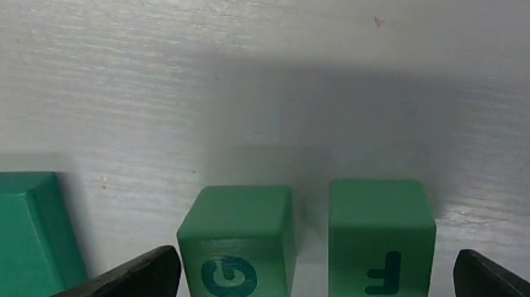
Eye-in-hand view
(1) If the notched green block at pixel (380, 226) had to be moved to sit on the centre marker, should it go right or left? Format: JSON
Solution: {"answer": "left"}
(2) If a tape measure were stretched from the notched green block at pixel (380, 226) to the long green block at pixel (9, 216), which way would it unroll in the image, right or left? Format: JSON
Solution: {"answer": "left"}
